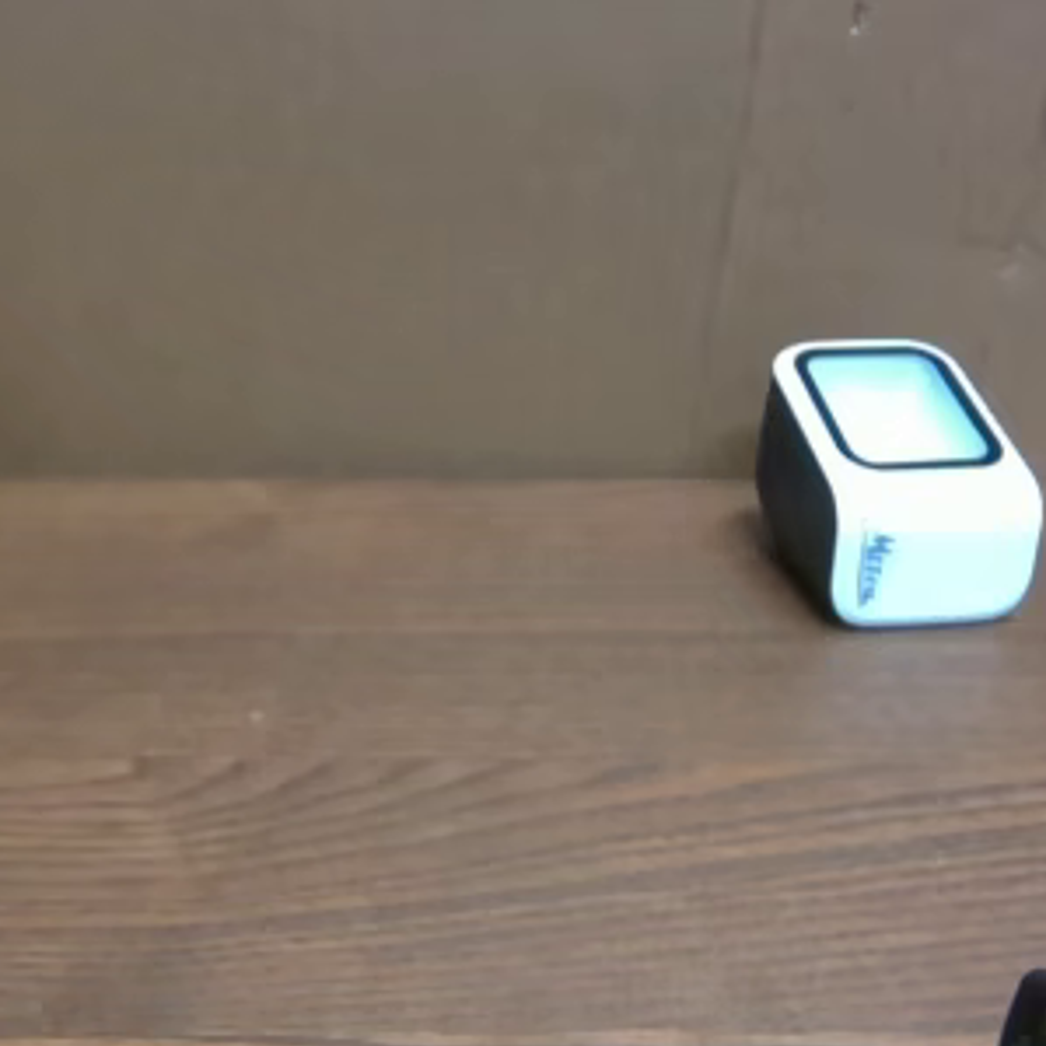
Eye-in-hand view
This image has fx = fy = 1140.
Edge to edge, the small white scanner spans 12 centimetres.
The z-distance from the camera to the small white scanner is 46 centimetres.
